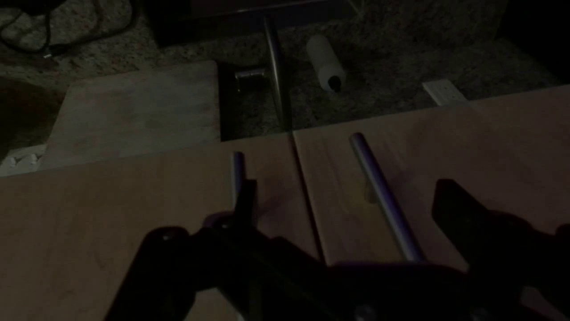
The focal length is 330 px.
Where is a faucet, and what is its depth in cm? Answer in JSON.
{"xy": [275, 67], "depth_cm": 53.7}
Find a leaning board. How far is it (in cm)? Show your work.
Position in the image: (138, 112)
Endpoints: (53, 126), (220, 100)
Apparent size = sqrt((220 - 53)^2 + (126 - 100)^2) = 169 px
Real size ≈ 38.0 cm
Depth = focal length * real size / apparent size = 330 * 38.0 / 169 = 74.2 cm
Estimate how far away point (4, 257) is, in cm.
22.7
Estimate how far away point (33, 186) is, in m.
0.274
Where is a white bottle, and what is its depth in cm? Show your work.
Position in the image: (325, 63)
Endpoints: (314, 68), (338, 58)
Apparent size = sqrt((338 - 314)^2 + (68 - 58)^2) = 26 px
Real size ≈ 5.9 cm
Depth = focal length * real size / apparent size = 330 * 5.9 / 26 = 74.9 cm
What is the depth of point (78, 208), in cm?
25.2
